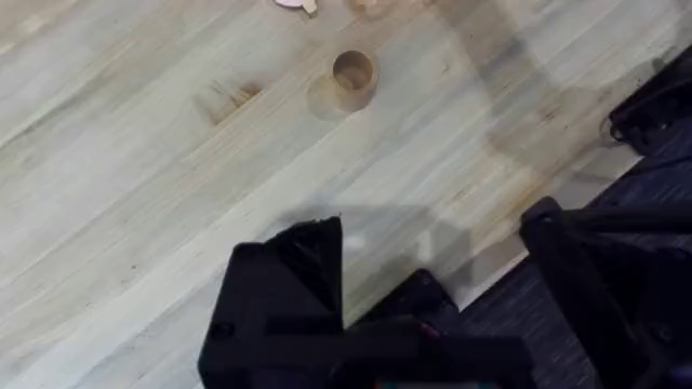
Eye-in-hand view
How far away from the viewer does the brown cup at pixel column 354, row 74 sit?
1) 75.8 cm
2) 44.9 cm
2
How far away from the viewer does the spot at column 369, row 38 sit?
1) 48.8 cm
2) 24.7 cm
1
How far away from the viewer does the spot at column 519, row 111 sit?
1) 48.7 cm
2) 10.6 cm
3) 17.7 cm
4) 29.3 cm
1
